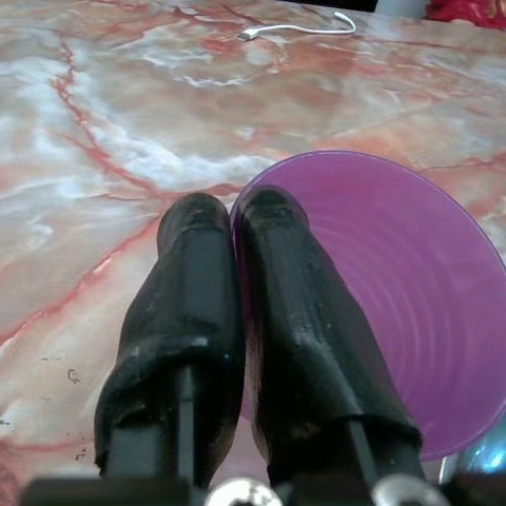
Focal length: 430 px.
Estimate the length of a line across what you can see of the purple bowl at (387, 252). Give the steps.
Physical span ≈ 8.4 cm
Opposite edges: (315, 151), (500, 412)
Span in the image = √((500 − 315)² + (412 − 151)²) = 320 px
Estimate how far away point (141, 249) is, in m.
0.247
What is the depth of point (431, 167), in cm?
36.1
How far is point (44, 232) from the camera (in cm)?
24.8
